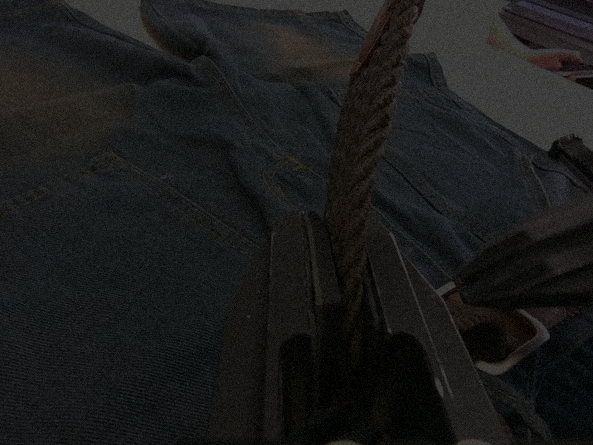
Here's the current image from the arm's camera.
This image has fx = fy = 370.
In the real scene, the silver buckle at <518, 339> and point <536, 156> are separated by 25.4cm, point to point.
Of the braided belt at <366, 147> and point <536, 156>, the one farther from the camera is point <536, 156>.
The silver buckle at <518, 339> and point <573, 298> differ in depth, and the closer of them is point <573, 298>.
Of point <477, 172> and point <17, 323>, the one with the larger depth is point <477, 172>.
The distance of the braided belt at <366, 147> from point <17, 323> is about 14.6cm.
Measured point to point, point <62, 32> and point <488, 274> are 36.1cm apart.
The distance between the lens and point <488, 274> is 13.4cm.
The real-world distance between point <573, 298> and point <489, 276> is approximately 2.6cm.
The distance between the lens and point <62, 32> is 30.3cm.
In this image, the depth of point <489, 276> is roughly 13.4cm.
